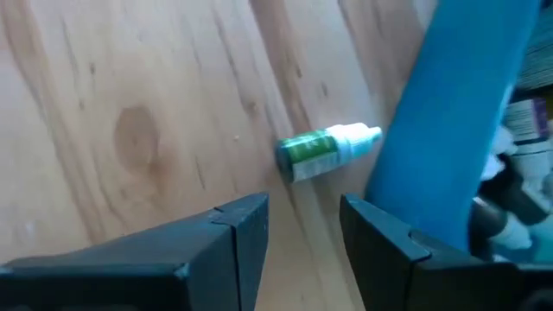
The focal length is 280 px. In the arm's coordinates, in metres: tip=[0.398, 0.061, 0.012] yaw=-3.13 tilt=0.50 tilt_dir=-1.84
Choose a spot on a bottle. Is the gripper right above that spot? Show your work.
Bottle: pixel (321, 149)
Spot straight below the gripper: (297, 200)
Offset right in the image ≈ 0.006 m
Offset up in the image ≈ 0.021 m
Image right, in the arm's axes = (cos(yaw), sin(yaw)) = (cos(-3.13), sin(-3.13)) = (-1.000, -0.012)
Image up, in the arm's axes = (-sin(yaw), cos(yaw)) = (0.012, -1.000)
Move = offset right · image right + offset up · image up = 0.006 · (-1.000, -0.012) + 0.021 · (0.012, -1.000) = (-0.006, -0.021) m
New position = tip + move = (0.398, 0.061) + (-0.006, -0.021) = (0.392, 0.040) m
Length of the move = √((-0.006)² + (-0.021)²) = 0.022 m
Lined up (within 0.02 m)? 0.022 ≥ 0.02, so no
